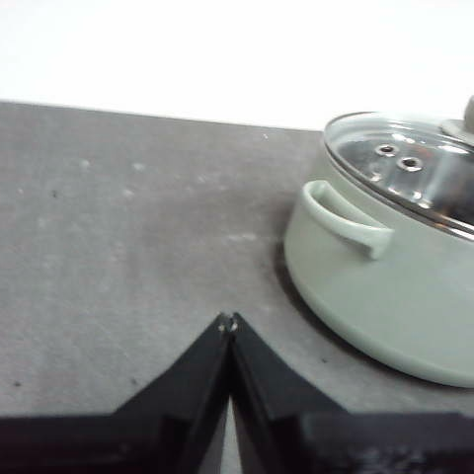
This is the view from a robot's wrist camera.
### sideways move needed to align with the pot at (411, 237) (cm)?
Estimate: 11.5 cm right.

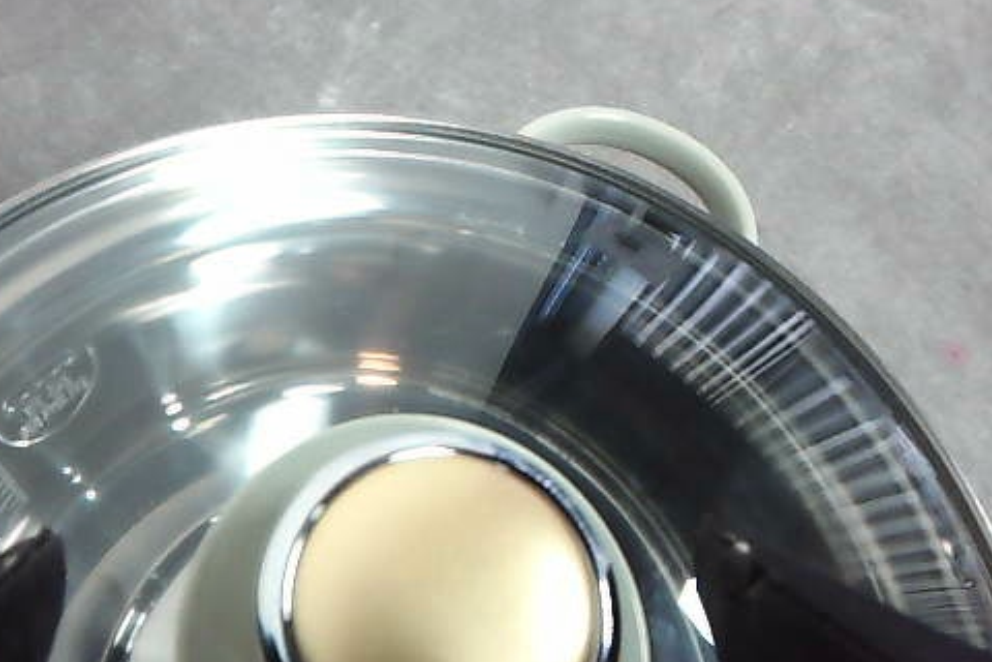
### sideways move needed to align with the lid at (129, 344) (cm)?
Estimate: 5.4 cm left.

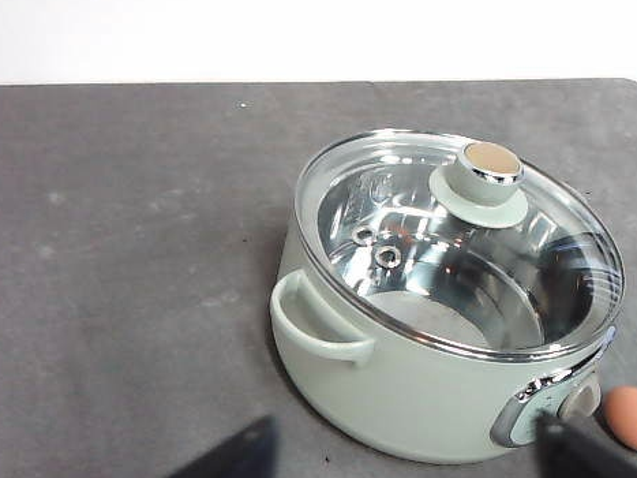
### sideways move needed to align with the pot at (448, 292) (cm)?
Estimate: 3.7 cm right.

